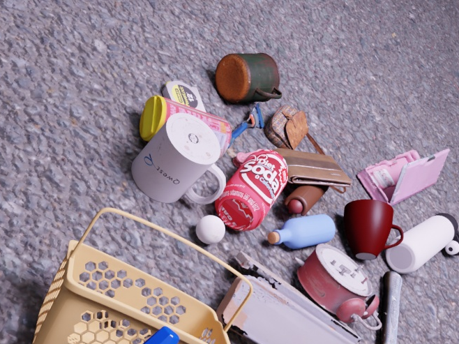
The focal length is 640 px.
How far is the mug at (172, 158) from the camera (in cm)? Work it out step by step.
Edges: (131, 173), (224, 174)
True size ≈ 12.8 cm
Apparent size = √((224 - 131)² + (174 - 173)²) = 93 px
Distance = focal length × true size / apparent size = 640 × 12.8 / 93 = 88.1 cm
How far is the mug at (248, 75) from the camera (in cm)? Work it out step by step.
Edges: (215, 78), (279, 78)
True size ≈ 11.0 cm
Apparent size = 279 - 215 = 64 px
Distance = focal length × true size / apparent size = 640 × 11.0 / 64 = 110.0 cm
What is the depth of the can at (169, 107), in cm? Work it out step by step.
Edges: (140, 117), (232, 131)
True size ≈ 13.7 cm
Apparent size = √((232 - 140)² + (131 - 117)²) = 93 px
Distance = focal length × true size / apparent size = 640 × 13.7 / 93 = 94.3 cm
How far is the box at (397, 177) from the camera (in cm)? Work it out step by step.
Edges: (362, 184), (449, 151)
True size ≈ 19.1 cm
Apparent size = √((449 - 362)² + (184 - 151)²) = 93 px
Distance = focal length × true size / apparent size = 640 × 19.1 / 93 = 131.4 cm
